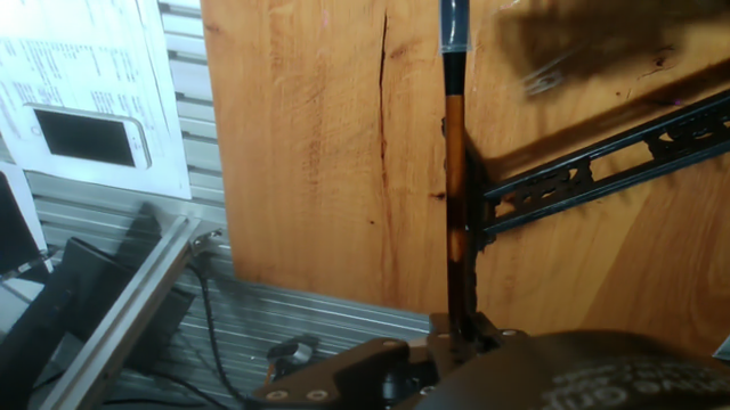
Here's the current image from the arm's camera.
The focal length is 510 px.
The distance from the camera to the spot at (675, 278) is 562 millimetres.
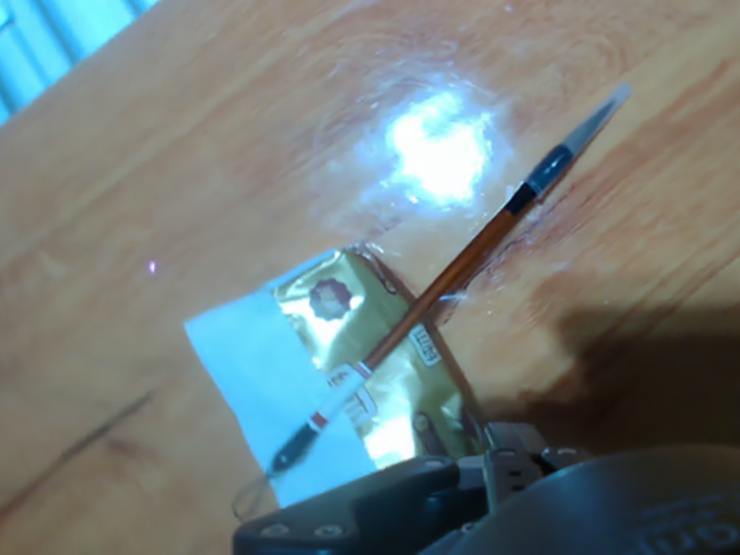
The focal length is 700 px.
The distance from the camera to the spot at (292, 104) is 364 millimetres.
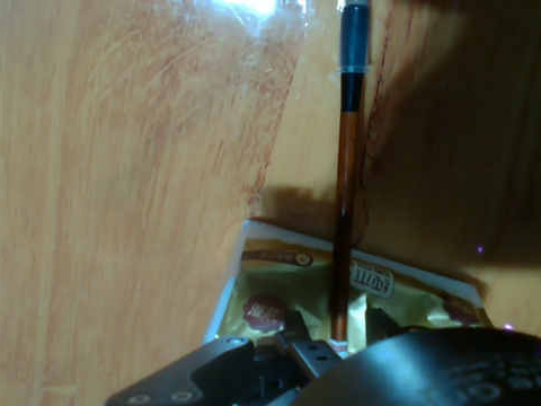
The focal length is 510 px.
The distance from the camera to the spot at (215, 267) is 275 millimetres.
